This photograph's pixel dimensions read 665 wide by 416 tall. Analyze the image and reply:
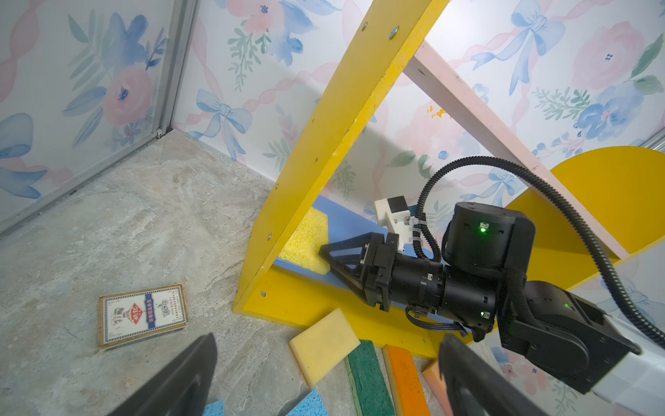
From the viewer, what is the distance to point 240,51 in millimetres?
553

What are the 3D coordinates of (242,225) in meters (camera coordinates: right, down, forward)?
(-0.186, 0.025, 0.513)

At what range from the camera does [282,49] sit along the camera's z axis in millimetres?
553

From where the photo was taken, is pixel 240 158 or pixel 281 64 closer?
pixel 281 64

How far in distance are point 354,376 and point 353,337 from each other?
5.6 cm

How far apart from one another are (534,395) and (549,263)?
1.644ft

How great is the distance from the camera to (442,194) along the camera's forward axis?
2.572 ft

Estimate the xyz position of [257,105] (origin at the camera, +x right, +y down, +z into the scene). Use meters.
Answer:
(-0.184, -0.268, 0.618)

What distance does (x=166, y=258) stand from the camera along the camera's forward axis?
37.6cm

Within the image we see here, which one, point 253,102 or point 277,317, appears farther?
point 253,102

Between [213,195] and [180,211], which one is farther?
[213,195]

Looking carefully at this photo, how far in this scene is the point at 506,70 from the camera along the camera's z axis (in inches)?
23.09

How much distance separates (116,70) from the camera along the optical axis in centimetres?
41.3

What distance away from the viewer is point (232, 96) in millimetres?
605

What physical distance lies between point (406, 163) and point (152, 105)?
696 millimetres

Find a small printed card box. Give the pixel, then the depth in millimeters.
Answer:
(143,316), 293 millimeters

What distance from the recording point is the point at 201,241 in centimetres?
43.1

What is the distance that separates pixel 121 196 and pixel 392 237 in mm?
456
